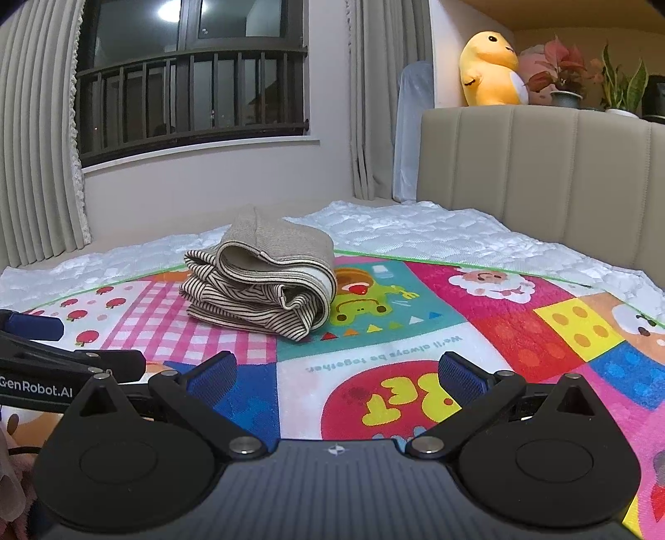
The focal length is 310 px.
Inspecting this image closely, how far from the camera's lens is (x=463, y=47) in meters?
0.858

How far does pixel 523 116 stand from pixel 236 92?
144.1 centimetres

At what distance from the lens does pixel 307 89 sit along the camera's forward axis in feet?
4.871

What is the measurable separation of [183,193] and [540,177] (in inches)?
60.06

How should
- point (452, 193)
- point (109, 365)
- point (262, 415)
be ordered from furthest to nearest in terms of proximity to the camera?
point (452, 193)
point (262, 415)
point (109, 365)

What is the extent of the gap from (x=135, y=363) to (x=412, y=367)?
0.203 metres

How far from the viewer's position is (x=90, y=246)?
114.7cm

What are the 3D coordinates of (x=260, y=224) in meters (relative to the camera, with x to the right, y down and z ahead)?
(-0.082, -0.060, 0.324)

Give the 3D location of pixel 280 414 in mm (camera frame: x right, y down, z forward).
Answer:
(-40, 96, 205)

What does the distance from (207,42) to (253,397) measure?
5.793ft

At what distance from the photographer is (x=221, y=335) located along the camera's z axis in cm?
29.8

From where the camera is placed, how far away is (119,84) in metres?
1.076

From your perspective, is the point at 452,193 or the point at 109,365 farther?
the point at 452,193

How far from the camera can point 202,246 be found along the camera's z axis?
59.0 cm

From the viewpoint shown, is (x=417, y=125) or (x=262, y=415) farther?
(x=417, y=125)

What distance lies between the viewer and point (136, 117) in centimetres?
122.2

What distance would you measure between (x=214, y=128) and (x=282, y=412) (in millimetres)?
1608

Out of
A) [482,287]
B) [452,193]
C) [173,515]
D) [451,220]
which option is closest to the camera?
[173,515]

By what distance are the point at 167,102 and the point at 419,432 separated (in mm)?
1777

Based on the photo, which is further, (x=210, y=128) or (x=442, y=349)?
(x=210, y=128)

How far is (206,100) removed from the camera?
136.3 cm

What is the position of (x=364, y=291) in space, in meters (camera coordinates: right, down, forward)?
(0.034, 0.013, 0.377)

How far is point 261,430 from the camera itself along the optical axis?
0.623 feet
